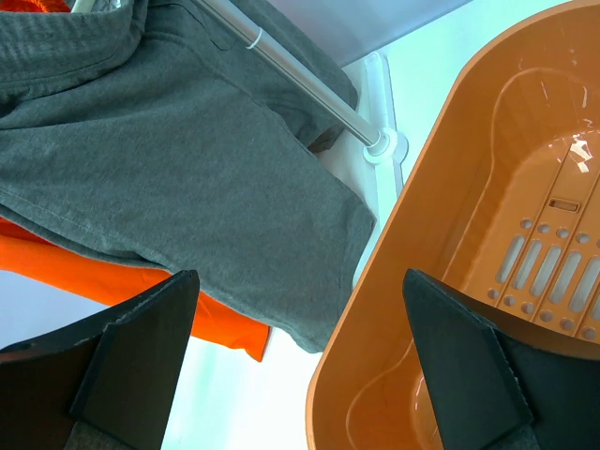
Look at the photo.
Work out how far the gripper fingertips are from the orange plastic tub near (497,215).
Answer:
31 cm
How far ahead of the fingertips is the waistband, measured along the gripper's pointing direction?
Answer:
17 cm
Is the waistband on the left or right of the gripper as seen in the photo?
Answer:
left
